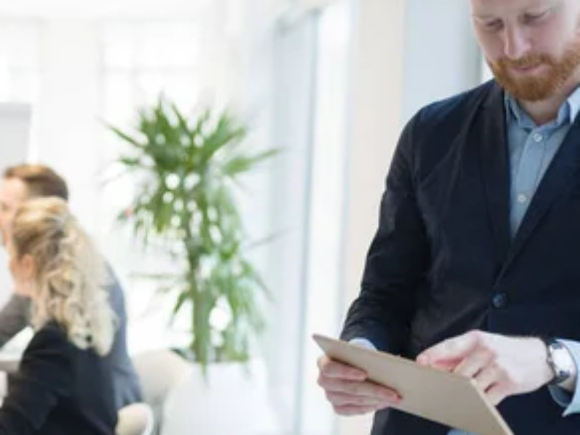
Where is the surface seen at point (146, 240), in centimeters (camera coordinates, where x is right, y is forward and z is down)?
(-69, 500, 11)

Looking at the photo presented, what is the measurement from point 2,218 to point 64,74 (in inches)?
427

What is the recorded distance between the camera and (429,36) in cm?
267

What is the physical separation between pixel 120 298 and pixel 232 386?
86.0 inches

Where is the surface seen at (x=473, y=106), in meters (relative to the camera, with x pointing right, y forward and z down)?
(0.26, 1.54, -0.16)

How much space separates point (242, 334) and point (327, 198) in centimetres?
84

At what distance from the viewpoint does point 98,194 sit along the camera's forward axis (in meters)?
14.7

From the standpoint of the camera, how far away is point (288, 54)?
21.4 ft

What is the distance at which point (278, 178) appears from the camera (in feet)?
22.3

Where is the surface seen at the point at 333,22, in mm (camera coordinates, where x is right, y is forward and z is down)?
(221, 5373, -988)

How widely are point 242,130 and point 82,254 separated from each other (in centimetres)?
222

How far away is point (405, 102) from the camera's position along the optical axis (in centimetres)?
265

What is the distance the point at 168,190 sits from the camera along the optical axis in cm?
496

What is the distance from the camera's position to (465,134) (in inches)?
59.3

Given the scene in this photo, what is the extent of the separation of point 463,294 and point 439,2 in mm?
1384

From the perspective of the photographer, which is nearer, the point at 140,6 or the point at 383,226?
the point at 383,226

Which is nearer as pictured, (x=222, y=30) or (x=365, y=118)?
(x=365, y=118)

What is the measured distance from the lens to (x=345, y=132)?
184 inches

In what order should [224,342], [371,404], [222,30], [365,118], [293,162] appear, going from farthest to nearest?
[222,30] → [293,162] → [224,342] → [365,118] → [371,404]

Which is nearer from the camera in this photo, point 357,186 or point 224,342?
point 357,186

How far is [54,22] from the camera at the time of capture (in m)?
14.5

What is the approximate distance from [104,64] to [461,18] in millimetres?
12547

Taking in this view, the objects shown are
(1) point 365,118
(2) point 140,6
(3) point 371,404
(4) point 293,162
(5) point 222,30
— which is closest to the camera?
(3) point 371,404
